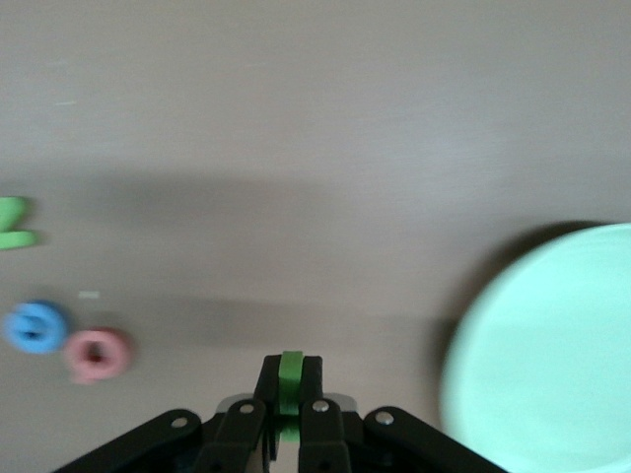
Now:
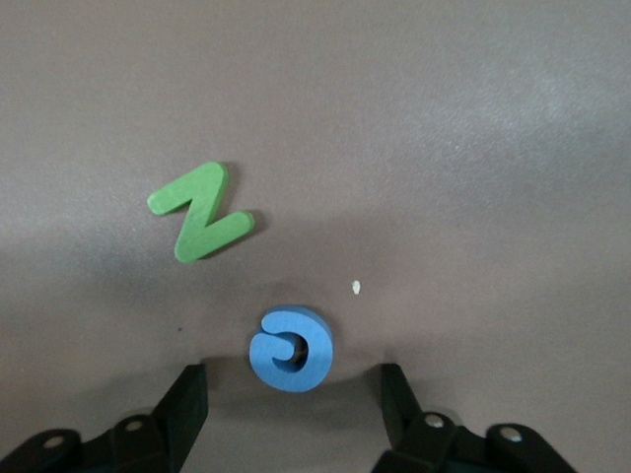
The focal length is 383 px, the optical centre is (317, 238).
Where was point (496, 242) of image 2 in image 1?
[176, 293]
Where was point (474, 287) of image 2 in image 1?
[158, 314]
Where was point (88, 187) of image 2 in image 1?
out of view
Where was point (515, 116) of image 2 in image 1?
[204, 226]
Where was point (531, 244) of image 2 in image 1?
[196, 300]
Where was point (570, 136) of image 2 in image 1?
[231, 247]
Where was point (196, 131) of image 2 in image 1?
[11, 170]
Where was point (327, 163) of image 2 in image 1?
[89, 216]
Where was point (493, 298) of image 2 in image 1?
[167, 323]
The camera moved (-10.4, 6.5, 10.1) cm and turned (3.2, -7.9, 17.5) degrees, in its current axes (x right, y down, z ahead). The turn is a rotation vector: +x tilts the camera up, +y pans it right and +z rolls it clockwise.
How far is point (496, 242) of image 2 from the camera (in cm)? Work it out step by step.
Match in image 1: (176, 293)
Lens distortion: small
Corrected for the turn = (176, 293) rotated by (-3.2, 7.9, -17.5) degrees = (257, 344)
Parallax in x = 257 − 496 = -239 px
Pixels from centre = 257 − 317 = -60 px
Depth = (focal length × move right − pixels from centre × move ahead) ÷ parallax = (383 × (-10.4) − (-60) × 10.1) ÷ (-239) = (-3983.2 − (-606)) ÷ (-239) = -3377.2 ÷ (-239) = 14.1 cm
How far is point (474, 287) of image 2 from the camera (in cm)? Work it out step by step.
Match in image 1: (158, 314)
Lens distortion: small
Corrected for the turn = (158, 314) rotated by (-3.2, 7.9, -17.5) degrees = (246, 368)
Parallax in x = 246 − 474 = -228 px
Pixels from centre = 246 − 317 = -71 px
Depth = (focal length × move right − pixels from centre × move ahead) ÷ parallax = (383 × (-10.4) − (-71) × 10.1) ÷ (-228) = (-3983.2 − (-717.1)) ÷ (-228) = -3266.1 ÷ (-228) = 14.3 cm
